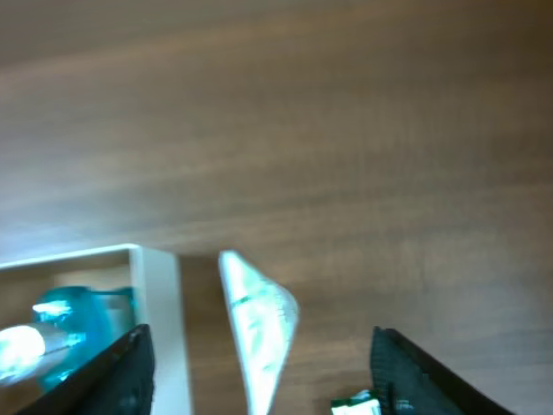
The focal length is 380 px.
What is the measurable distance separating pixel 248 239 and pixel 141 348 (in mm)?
310

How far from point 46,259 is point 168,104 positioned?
0.22m

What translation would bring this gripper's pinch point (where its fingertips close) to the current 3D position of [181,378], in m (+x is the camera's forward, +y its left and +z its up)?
(0.250, 0.087, -0.124)

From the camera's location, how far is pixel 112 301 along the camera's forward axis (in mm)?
300

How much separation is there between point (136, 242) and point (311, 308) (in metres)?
0.20

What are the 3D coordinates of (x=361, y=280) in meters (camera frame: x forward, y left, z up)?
(0.377, -0.085, -0.073)

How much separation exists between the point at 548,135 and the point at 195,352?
434 mm

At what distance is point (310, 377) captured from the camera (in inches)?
14.15

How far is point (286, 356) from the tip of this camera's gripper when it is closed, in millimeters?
289

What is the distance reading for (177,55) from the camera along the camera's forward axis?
447 millimetres

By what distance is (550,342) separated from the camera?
13.95 inches

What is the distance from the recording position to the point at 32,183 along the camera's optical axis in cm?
42.1

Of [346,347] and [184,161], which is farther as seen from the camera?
[184,161]

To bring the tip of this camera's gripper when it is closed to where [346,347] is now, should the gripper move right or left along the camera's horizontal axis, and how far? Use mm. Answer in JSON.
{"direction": "right", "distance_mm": 69}

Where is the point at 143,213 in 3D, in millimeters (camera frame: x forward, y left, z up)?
(405, 145, -7)

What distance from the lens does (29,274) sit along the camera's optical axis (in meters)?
0.35

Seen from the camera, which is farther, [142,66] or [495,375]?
[142,66]

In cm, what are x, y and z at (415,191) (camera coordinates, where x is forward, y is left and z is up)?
(39.4, -14.6, 1.6)

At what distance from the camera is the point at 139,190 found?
1.350 ft

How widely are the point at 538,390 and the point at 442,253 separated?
0.15m

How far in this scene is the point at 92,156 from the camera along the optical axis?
1.392 ft

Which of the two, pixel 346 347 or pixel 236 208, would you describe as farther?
pixel 236 208

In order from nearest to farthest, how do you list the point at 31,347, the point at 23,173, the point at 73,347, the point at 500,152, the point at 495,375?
the point at 31,347 → the point at 73,347 → the point at 495,375 → the point at 500,152 → the point at 23,173

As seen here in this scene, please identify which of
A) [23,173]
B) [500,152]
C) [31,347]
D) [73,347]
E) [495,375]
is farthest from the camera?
[23,173]

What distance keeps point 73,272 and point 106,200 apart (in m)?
0.08

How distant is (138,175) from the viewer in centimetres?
41.5

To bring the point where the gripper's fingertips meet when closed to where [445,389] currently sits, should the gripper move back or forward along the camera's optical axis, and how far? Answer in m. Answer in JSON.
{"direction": "back", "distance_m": 0.032}
